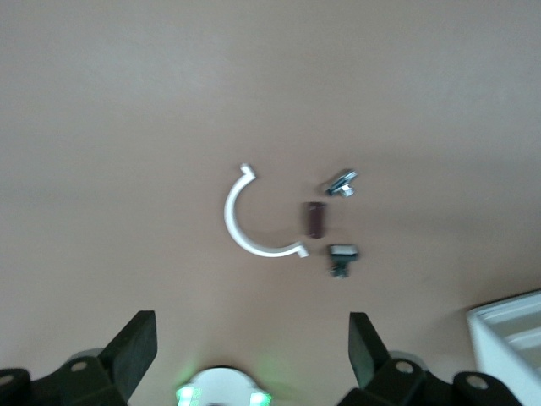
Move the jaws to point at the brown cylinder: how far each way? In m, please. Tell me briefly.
Correction is 0.085 m to the right and 0.025 m up.
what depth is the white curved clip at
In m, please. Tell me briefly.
I'd say 0.601 m.
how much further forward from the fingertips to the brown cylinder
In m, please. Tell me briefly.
Still 0.410 m.
